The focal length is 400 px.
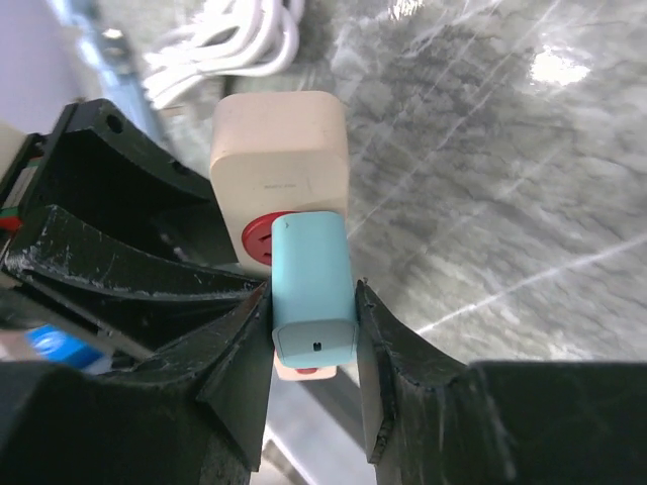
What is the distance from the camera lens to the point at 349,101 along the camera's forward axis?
20.7cm

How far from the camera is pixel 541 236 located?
0.17 meters

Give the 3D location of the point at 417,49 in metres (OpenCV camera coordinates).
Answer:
(0.036, -0.080, 0.164)

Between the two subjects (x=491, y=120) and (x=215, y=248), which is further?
(x=215, y=248)

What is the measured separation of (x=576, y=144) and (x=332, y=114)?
86mm

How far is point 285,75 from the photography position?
23.5 cm

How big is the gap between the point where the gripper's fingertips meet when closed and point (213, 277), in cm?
4.7

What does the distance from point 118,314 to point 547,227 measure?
0.577 feet

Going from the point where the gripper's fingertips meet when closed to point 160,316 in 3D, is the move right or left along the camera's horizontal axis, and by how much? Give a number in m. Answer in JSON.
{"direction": "left", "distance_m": 0.070}

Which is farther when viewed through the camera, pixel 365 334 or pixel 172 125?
pixel 172 125

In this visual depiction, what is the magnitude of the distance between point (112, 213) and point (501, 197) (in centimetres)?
16.8

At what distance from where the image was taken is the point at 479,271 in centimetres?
19.9

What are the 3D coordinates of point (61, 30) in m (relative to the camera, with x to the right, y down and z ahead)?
(-0.373, -0.290, 0.543)

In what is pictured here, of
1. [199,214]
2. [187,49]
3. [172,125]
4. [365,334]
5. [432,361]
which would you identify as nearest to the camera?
[432,361]

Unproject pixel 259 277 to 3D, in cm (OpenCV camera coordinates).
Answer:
(-3.2, 1.6, 17.8)

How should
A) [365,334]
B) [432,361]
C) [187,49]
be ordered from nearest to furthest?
[432,361]
[365,334]
[187,49]

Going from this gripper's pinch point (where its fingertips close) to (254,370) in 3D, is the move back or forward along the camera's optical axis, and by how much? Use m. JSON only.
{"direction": "back", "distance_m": 0.042}

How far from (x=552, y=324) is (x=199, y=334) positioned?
0.16 metres

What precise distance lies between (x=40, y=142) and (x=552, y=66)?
18.9 centimetres

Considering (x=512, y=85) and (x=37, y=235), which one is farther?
(x=512, y=85)

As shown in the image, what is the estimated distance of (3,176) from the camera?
138mm

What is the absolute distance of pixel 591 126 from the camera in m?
0.13

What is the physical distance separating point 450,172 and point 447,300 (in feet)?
0.27

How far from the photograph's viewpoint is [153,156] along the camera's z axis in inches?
6.87

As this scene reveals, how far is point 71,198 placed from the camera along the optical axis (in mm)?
150

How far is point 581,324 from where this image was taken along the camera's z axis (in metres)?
0.17

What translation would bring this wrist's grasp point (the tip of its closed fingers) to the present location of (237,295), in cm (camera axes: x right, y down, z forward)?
(-3.5, 0.5, 1.9)
